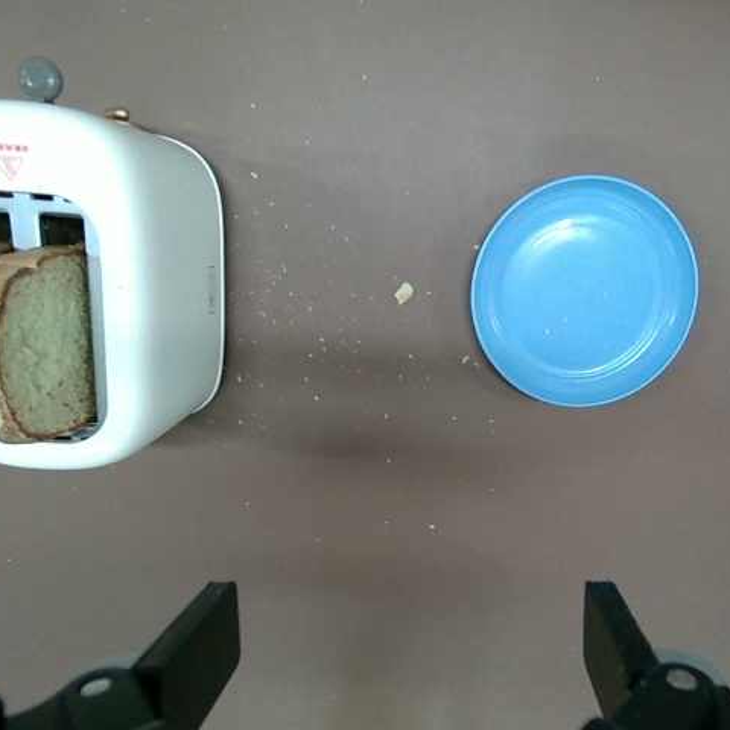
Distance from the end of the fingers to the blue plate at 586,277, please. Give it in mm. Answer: 403 millimetres.
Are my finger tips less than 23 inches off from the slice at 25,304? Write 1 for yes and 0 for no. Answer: 1
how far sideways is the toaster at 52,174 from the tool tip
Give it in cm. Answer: Left 21.6 centimetres.
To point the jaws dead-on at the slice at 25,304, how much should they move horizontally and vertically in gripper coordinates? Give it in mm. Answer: Left 213 millimetres and up 84 millimetres.
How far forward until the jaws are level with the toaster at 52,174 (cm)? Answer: 18.1 centimetres.
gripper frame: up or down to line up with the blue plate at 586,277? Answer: Up.
